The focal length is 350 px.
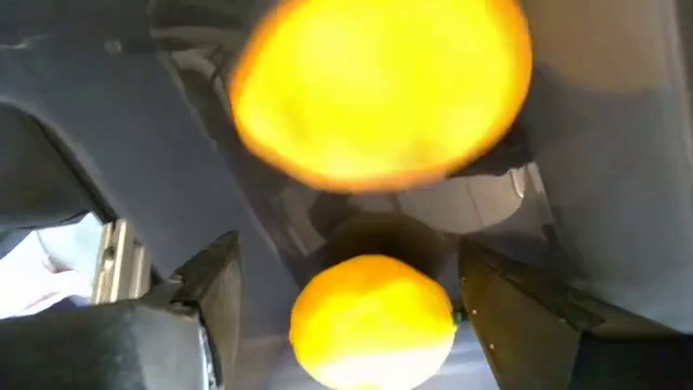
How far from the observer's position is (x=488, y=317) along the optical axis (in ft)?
0.291

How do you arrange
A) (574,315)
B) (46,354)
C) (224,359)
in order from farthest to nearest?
(224,359) > (574,315) > (46,354)

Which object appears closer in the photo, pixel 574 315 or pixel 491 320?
pixel 574 315

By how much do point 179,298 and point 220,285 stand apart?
11 millimetres

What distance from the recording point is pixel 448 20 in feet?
0.225

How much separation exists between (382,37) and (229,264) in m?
0.062

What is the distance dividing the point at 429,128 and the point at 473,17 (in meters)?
0.023

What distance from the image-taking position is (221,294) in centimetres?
7.8

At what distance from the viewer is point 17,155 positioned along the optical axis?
0.291 m

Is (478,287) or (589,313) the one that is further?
(478,287)

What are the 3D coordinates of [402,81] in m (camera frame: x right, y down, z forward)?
(0.012, -0.024, 0.074)

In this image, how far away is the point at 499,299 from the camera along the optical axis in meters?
0.081

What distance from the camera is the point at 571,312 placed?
2.45 inches

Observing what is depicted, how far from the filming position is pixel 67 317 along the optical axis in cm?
4.0

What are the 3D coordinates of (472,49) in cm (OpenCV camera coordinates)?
(2.6, -3.0, 7.1)

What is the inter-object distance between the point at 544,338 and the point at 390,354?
0.172 feet

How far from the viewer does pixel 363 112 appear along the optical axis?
0.078 meters

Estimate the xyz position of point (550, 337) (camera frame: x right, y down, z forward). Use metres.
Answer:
(0.038, 0.026, 0.064)

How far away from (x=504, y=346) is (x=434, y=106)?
5.8 centimetres

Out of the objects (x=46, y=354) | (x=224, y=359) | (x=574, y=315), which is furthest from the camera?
(x=224, y=359)

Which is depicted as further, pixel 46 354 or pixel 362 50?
pixel 362 50

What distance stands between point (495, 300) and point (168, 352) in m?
0.070

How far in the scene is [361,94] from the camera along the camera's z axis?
0.076m
